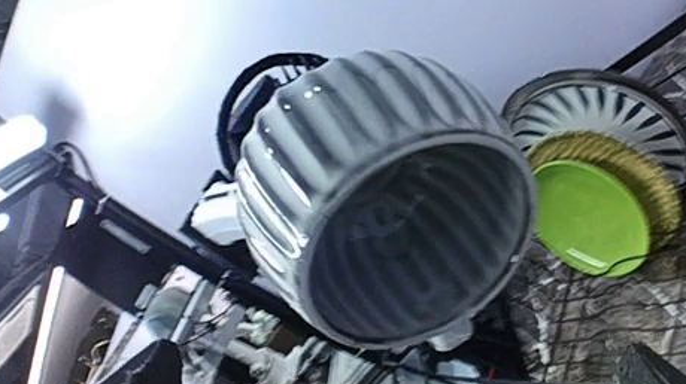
What is the lateral distance, with direction, from the gripper tips to the black-and-white radial-striped plate at <568, 100> in centimeters?
Answer: Lining my fingers up with the black-and-white radial-striped plate at <568, 100> takes a sideways move of 16.4 centimetres right.
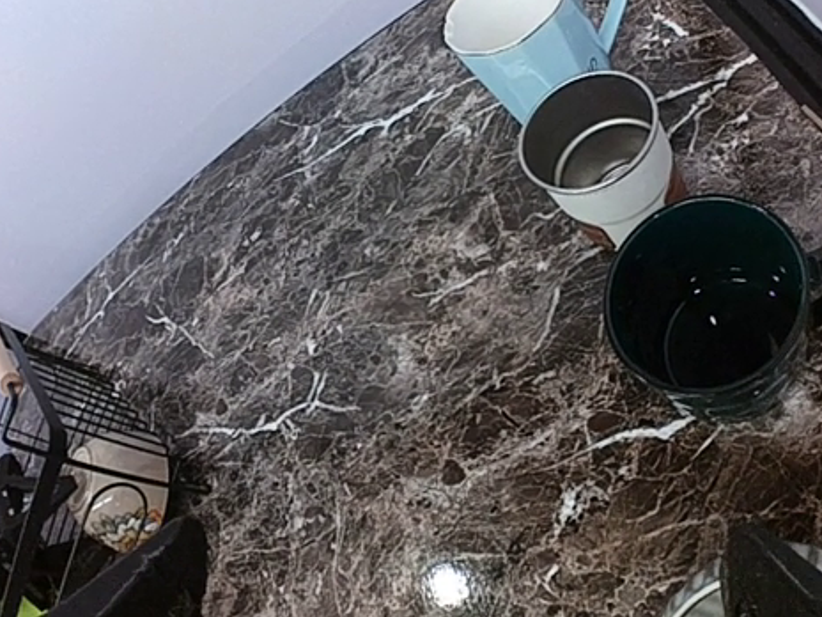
What is the lateral distance, with direction, from the gripper tips to the dish rack at <22, 522> in centimeters?
Answer: Lining my fingers up with the dish rack at <22, 522> takes a sideways move of 33.8 centimetres left.
